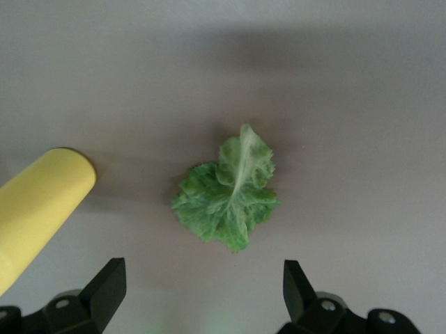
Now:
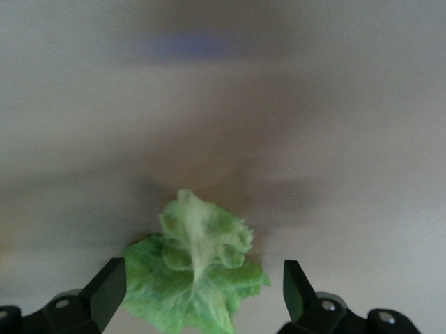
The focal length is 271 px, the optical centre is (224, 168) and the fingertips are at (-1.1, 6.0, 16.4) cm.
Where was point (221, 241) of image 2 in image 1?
[256, 165]
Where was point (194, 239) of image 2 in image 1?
[243, 157]
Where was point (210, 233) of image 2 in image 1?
[253, 155]
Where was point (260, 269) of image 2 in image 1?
[274, 194]
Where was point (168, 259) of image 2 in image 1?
[219, 177]
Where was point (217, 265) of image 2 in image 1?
[249, 185]
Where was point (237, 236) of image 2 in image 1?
[265, 166]
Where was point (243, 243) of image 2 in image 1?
[268, 171]
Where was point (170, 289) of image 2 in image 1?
[214, 199]
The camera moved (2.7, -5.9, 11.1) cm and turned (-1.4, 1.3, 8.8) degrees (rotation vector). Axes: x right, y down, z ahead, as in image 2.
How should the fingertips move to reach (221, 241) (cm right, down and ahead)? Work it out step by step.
In image 1: (256, 165)
Lens distortion: small
Without the rotation = (256, 165) rotated by (1.4, -1.3, -8.8) degrees = (248, 154)
Parallax in y = 154 − 241 = -87 px
Pixels from centre = 154 − 168 = -14 px
Depth = (focal length × move down − pixels from centre × move ahead) / parallax = (271 × (-5.9) − (-14) × 11.1) / (-87) = (-1598.9 − (-155.4)) / (-87) = -1443.5 / (-87) = 16.6 cm
Right of the camera = (x − centre x) × depth / focal length = (221 − 224) × 16.6 / 271 = -0.2 cm
Down from the camera = (y − centre y) × depth / focal length = (241 − 168) × 16.6 / 271 = 4.5 cm
From the fingertips = (right, down, depth) − fingertips = (-0.2, 4.5, 16.6) − (-1.1, 6.0, 16.4) = (0.9, -1.5, 0.2) cm
Between the fingers? maybe
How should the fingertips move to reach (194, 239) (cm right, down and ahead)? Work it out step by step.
In image 1: (243, 157)
Lens distortion: small
Without the rotation = (243, 157) rotated by (1.4, -1.3, -8.8) degrees = (234, 148)
Parallax in y = 148 − 239 = -91 px
Pixels from centre = 148 − 168 = -20 px
Depth = (focal length × move down − pixels from centre × move ahead) / parallax = (271 × (-5.9) − (-20) × 11.1) / (-91) = (-1598.9 − (-222)) / (-91) = -1376.9 / (-91) = 15.1 cm
Right of the camera = (x − centre x) × depth / focal length = (194 − 224) × 15.1 / 271 = -1.7 cm
Down from the camera = (y − centre y) × depth / focal length = (239 − 168) × 15.1 / 271 = 4.0 cm
From the fingertips = (right, down, depth) − fingertips = (-1.7, 4.0, 15.1) − (-1.1, 6.0, 16.4) = (-0.6, -2.0, -1.3) cm
Between the fingers? no
